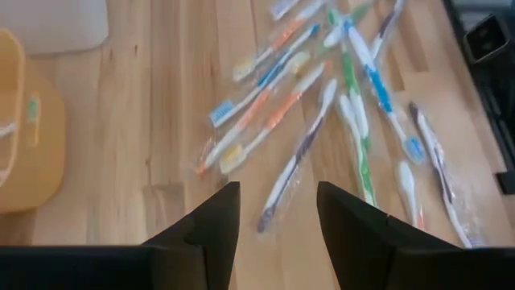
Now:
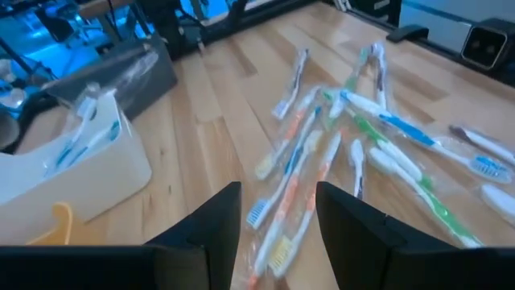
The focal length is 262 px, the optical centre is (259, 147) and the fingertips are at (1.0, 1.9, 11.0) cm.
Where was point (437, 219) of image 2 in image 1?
[358, 174]
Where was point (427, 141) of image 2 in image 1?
[388, 108]
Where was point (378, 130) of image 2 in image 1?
[357, 77]
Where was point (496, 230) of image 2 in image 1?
[389, 195]
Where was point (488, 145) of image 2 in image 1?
[425, 132]
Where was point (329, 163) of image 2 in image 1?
[301, 92]
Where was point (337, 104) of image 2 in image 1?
[336, 33]
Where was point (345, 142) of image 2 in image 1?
[324, 77]
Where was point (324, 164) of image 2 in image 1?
[297, 91]
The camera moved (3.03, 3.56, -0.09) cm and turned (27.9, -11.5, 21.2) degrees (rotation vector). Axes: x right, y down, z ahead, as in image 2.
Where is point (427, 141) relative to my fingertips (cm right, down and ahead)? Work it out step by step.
In image 1: (388, 108)
Lens distortion: small
With the camera's turn undone = (388, 108) rotated by (-27.9, 11.5, -21.2) degrees = (459, 177)
Shift in y = 177 - 141 = 36 px
Pixels from centre = 177 - 147 = 30 px
Depth = (focal length * move down - pixels from centre * move ahead) / shift = (262 * 3.56 - 30 * (-0.09)) / 36 = (932.72 - (-2.7)) / 36 = 935.42 / 36 = 26.0 cm
Right of the camera ~ 17.0 cm
Down from the camera ~ -0.6 cm
Offset = (right, down, depth) - fingertips = (17.0, -0.6, 26.0) - (1.0, 1.9, 11.0) = (16.0, -2.5, 15.0) cm
Between the fingers? no
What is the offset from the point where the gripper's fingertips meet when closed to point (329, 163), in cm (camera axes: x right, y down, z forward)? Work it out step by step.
In image 1: (301, 92)
Lens distortion: small
With the camera's turn undone = (301, 92) rotated by (-27.9, 11.5, -21.2) degrees = (358, 197)
Shift in y = 197 - 163 = 34 px
Pixels from centre = 197 - 147 = 50 px
Depth = (focal length * move down - pixels from centre * move ahead) / shift = (262 * 3.56 - 50 * (-0.09)) / 34 = (932.72 - (-4.5)) / 34 = 937.22 / 34 = 27.6 cm
Right of the camera = (x - centre x) * depth / focal length = (329 - 259) * 27.6 / 262 = 7.4 cm
Down from the camera = (y - centre y) * depth / focal length = (163 - 147) * 27.6 / 262 = 1.7 cm
Offset = (right, down, depth) - fingertips = (7.4, 1.7, 27.6) - (1.0, 1.9, 11.0) = (6.4, -0.2, 16.6) cm
Between the fingers? no
